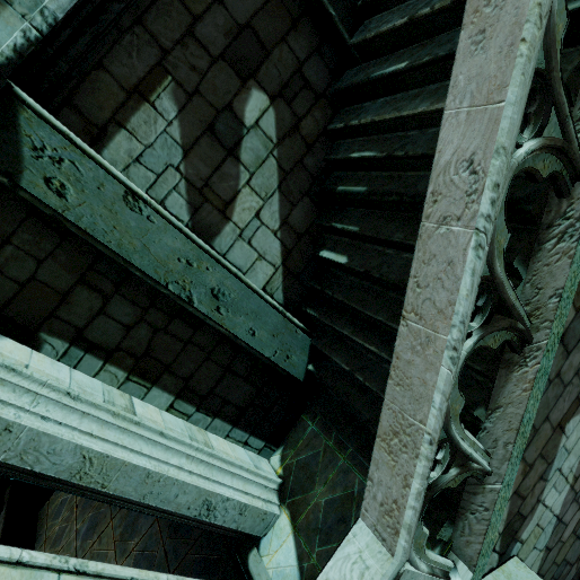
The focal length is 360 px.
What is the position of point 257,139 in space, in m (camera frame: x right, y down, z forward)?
(-0.36, -1.65, 3.91)

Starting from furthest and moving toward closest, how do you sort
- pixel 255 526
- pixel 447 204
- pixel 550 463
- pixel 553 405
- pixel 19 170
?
pixel 255 526 → pixel 550 463 → pixel 553 405 → pixel 19 170 → pixel 447 204

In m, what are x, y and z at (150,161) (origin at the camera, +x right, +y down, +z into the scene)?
(-1.36, -1.25, 3.43)

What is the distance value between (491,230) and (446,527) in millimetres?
2660

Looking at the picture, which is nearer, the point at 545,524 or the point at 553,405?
the point at 553,405

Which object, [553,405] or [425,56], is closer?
[425,56]

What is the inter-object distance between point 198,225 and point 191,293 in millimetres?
745

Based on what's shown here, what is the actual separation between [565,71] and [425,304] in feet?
5.68

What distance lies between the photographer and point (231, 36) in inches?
137

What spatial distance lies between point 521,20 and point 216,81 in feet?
9.01

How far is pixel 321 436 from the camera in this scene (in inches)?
183

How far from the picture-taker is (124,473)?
10.4ft

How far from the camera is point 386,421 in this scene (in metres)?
2.36

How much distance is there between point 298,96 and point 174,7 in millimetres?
1458

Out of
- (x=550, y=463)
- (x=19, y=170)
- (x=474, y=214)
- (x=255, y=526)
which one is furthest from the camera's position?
(x=255, y=526)

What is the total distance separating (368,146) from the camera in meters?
3.83

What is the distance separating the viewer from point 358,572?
2.42 m

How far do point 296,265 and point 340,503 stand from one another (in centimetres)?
275

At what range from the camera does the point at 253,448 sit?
5.11 m

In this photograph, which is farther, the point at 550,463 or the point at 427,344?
the point at 550,463

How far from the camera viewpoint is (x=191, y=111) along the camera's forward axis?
11.4 feet

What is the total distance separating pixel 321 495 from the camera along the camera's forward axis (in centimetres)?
419

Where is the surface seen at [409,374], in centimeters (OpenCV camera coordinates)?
(70, 50, 220)
